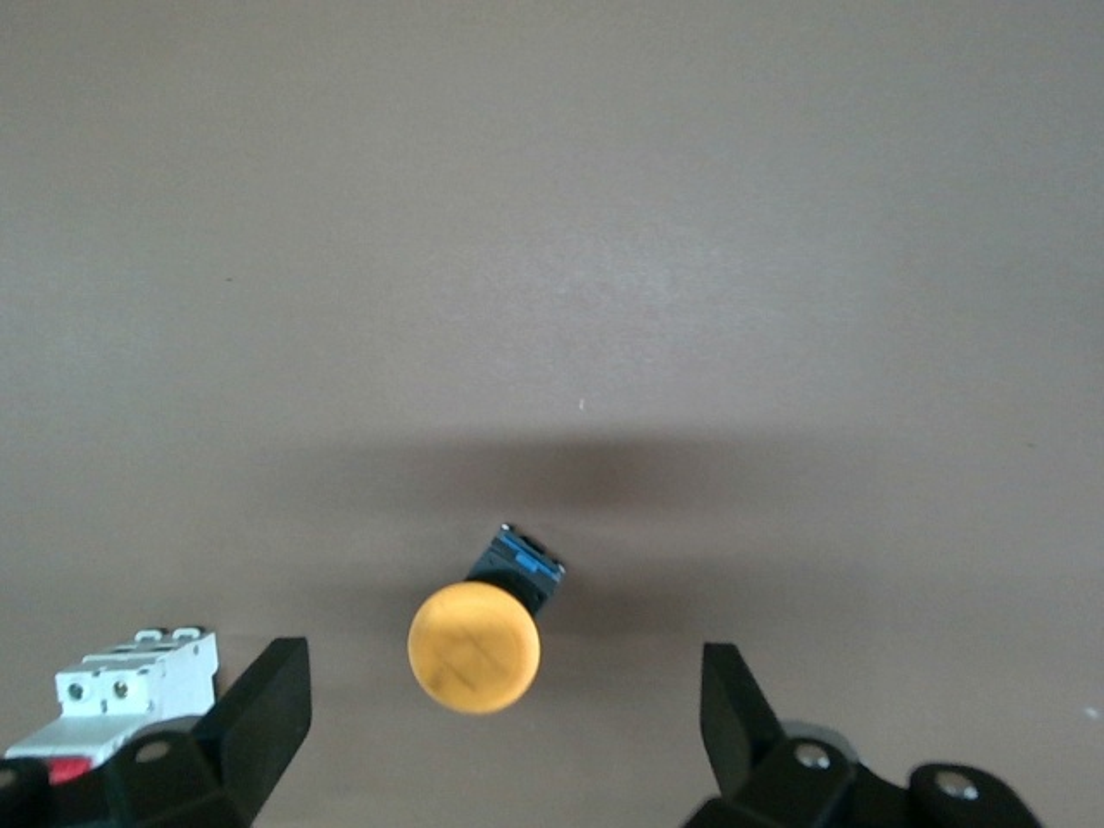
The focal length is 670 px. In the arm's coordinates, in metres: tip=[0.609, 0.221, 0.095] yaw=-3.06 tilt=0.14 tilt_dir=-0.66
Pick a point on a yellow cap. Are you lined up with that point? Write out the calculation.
Yellow cap: pixel (475, 646)
Where the gripper would land: (529, 617)
Offset right in the image: about -0.016 m
Offset up in the image: about -0.007 m
Image right, in the arm's axes = (cos(yaw), sin(yaw)) = (cos(-3.06), sin(-3.06)) = (-0.997, -0.082)
Image up, in the arm's axes = (-sin(yaw), cos(yaw)) = (0.082, -0.997)
Move = offset right * image right + offset up * image up = -0.016 * (-0.997, -0.082) + (-0.007) * (0.082, -0.997) = (0.015, 0.008) m
New position = tip + move = (0.609, 0.221) + (0.015, 0.008) = (0.624, 0.229) m
Distance to move = sqrt(0.015^2 + 0.008^2) = 0.017 m
Lined up (within 0.02 m)? 0.017 < 0.02, so yes
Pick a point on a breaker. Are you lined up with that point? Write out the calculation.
Breaker: pixel (123, 682)
Where the gripper would land: (529, 617)
Offset right in the image: about -0.153 m
Offset up in the image: about -0.037 m
Image right, in the arm's axes = (cos(yaw), sin(yaw)) = (cos(-3.06), sin(-3.06)) = (-0.997, -0.082)
Image up, in the arm's axes = (-sin(yaw), cos(yaw)) = (0.082, -0.997)
Move = offset right * image right + offset up * image up = -0.153 * (-0.997, -0.082) + (-0.037) * (0.082, -0.997) = (0.150, 0.049) m
New position = tip + move = (0.609, 0.221) + (0.150, 0.049) = (0.759, 0.270) m
Distance to move = sqrt(0.150^2 + 0.049^2) = 0.158 m
Lined up (within 0.02 m)? 0.158 >= 0.02, so no
